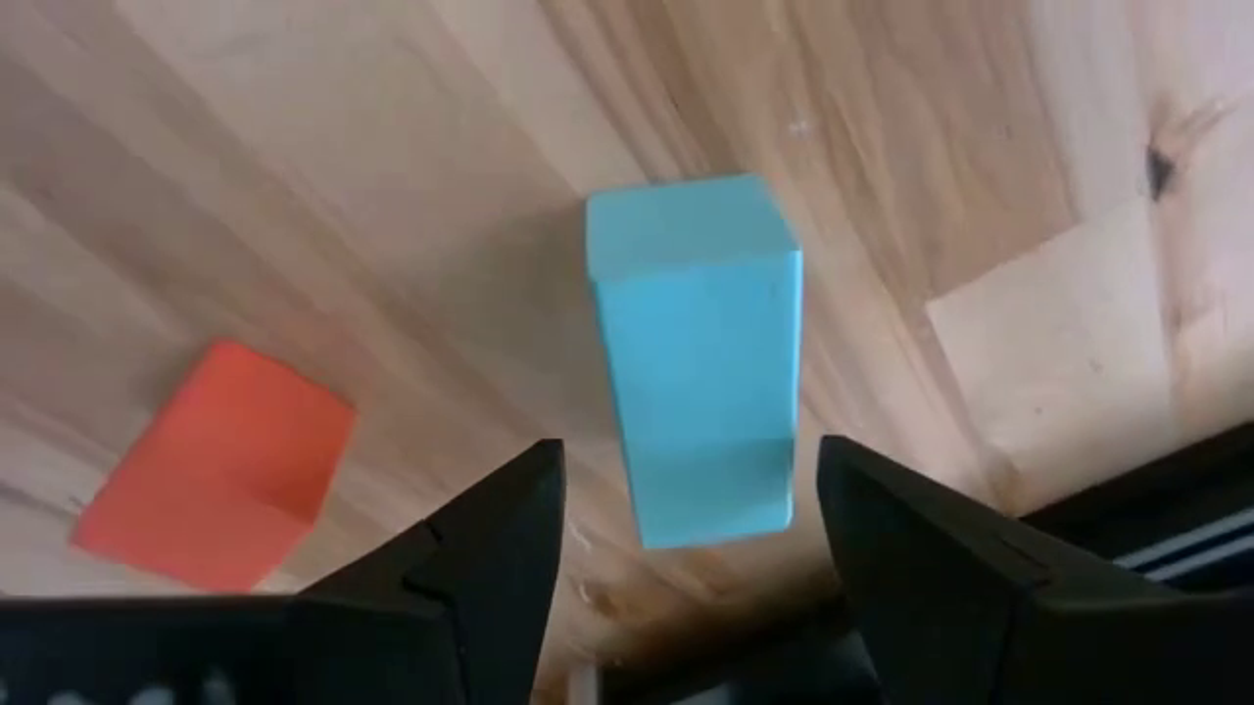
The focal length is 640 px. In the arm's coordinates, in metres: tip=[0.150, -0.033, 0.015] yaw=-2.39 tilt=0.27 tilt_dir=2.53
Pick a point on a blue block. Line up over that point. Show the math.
Blue block: pixel (694, 357)
Going straight down, the gripper lands at: (700, 457)
Gap right in the image ≈ -0.002 m
Gap up in the image ≈ 0.021 m
Image right, in the arm's axes = (cos(yaw), sin(yaw)) = (cos(-2.39), sin(-2.39)) = (-0.731, -0.683)
Image up, in the arm's axes = (-sin(yaw), cos(yaw)) = (0.683, -0.731)
Move = gap right × image right + gap up × image up = -0.002 × (-0.731, -0.683) + 0.021 × (0.683, -0.731) = (0.016, -0.014) m
Goal = tip + move = (0.150, -0.033) + (0.016, -0.014) = (0.166, -0.047) m
Length of the move = √(0.016² + (-0.014)²) = 0.021 m
Lined up to begin with (within 0.02 m)? 0.021 ≥ 0.02, so no
